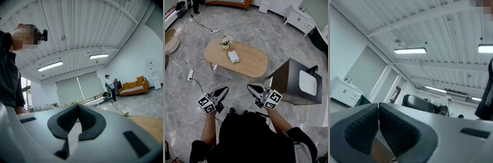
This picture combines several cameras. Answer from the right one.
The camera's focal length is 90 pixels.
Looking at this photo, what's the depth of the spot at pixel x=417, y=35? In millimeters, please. approx. 2533 millimeters
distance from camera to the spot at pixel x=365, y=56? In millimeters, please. approx. 3408 millimeters
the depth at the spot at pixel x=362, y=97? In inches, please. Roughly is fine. approx. 130 inches
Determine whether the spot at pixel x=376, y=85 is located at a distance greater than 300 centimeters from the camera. yes
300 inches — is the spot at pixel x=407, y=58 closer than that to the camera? yes
